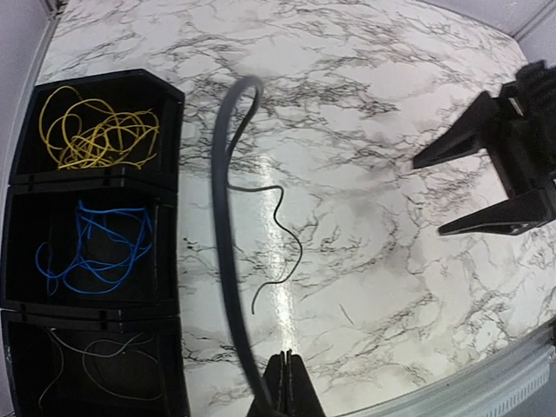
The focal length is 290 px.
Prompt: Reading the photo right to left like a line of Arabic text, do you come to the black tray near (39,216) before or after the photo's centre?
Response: after

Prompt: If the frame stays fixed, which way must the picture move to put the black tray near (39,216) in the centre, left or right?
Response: right

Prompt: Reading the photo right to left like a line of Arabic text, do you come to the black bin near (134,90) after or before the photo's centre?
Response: after

